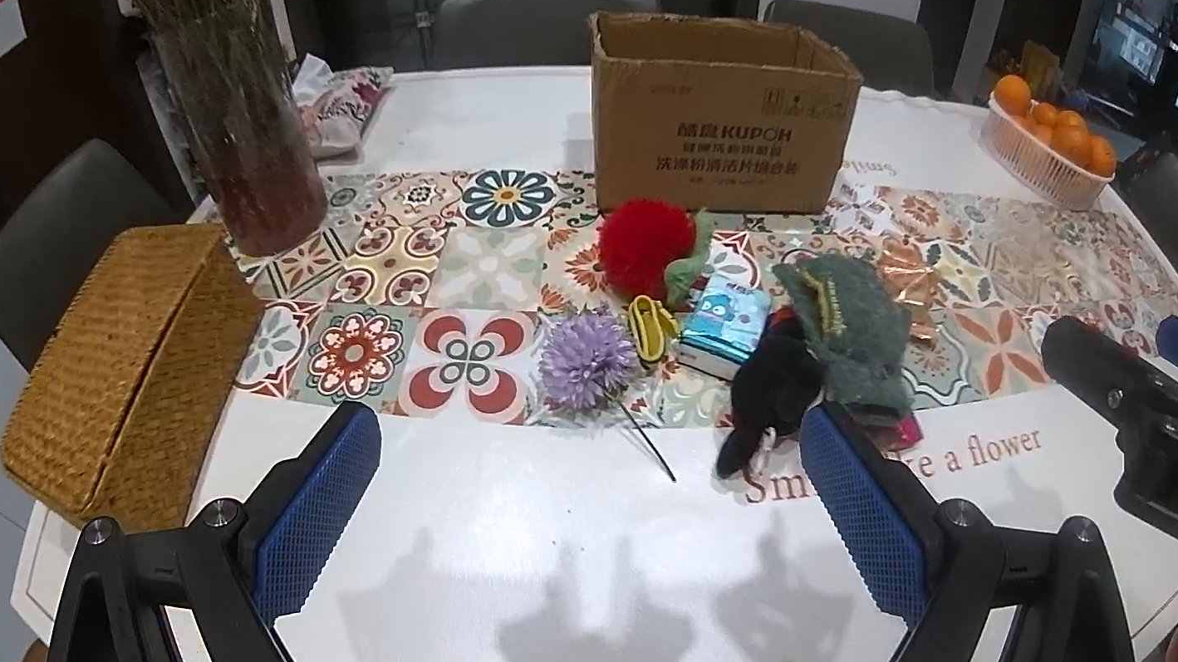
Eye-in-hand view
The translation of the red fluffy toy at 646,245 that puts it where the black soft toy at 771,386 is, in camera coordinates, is 2.5 inches to the right, 3.3 inches down and 3.3 inches back.
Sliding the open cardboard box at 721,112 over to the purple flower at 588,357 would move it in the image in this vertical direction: down.
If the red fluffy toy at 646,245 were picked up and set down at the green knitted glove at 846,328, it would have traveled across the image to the right.
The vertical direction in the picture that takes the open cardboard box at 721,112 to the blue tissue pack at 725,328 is down.
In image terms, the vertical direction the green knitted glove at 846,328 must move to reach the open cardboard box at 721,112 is up.
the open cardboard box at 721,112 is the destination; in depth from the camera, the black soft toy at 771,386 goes farther
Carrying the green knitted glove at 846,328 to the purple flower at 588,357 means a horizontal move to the left in the frame.
